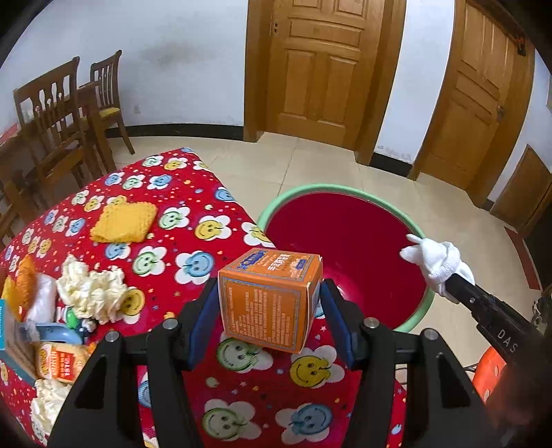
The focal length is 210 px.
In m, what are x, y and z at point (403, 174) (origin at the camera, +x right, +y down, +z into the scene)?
(1.017, -0.423, 1.395)

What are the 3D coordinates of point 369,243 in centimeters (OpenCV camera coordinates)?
(16.8, 2.7, 34.5)

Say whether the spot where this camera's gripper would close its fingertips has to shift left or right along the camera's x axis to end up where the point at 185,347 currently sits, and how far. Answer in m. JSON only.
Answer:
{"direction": "left", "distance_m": 0.031}

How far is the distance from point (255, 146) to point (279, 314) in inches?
61.42

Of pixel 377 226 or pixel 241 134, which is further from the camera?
pixel 241 134

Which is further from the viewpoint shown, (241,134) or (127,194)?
(241,134)

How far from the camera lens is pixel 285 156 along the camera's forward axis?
143.0 centimetres

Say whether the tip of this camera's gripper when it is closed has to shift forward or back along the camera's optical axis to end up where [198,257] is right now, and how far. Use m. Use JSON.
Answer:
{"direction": "forward", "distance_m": 0.053}

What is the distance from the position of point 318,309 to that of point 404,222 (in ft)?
0.70

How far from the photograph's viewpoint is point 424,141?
1156 millimetres

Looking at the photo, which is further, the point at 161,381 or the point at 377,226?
the point at 377,226

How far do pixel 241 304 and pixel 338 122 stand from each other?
171.7 cm

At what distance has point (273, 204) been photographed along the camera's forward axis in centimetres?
27.6

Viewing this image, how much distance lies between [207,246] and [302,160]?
1334 mm

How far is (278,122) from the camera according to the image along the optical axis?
62.58 inches

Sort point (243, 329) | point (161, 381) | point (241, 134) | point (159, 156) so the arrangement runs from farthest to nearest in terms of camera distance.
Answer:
point (241, 134) → point (159, 156) → point (243, 329) → point (161, 381)

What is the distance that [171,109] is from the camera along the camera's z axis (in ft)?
4.72

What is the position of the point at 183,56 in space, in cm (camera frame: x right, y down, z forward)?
(-66.8, -128.0, 108.0)

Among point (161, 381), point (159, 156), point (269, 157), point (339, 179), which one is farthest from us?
point (269, 157)

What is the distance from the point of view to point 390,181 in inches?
52.70

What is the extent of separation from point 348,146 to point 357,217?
1493mm

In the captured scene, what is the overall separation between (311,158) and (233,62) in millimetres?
894

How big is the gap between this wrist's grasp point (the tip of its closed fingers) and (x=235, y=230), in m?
0.09

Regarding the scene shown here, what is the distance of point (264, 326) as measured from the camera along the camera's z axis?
97 millimetres

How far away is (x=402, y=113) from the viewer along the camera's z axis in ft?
3.55

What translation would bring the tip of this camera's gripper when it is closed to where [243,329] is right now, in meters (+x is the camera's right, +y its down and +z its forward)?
(-0.016, 0.019, -0.029)

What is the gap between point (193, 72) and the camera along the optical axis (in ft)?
3.89
